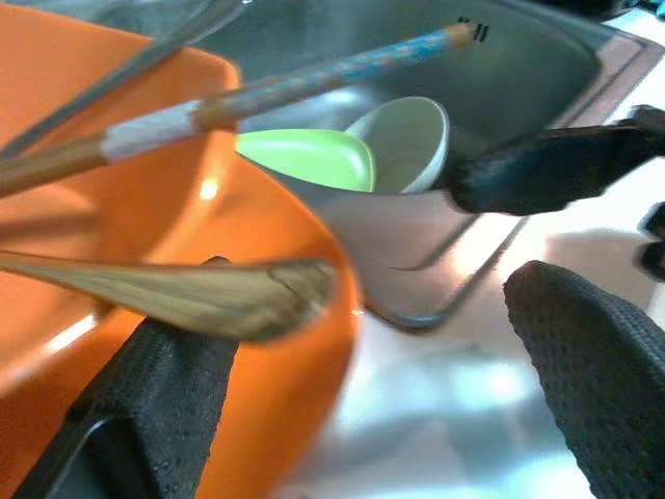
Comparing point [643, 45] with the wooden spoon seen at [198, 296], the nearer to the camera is the wooden spoon seen at [198, 296].
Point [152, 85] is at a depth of 16.2 centimeters.
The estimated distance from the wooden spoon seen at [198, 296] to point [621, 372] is 6.8 centimeters.
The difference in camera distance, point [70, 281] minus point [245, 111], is -3.9 centimeters.
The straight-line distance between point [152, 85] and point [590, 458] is 17.6 centimeters.
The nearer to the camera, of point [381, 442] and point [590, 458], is point [590, 458].
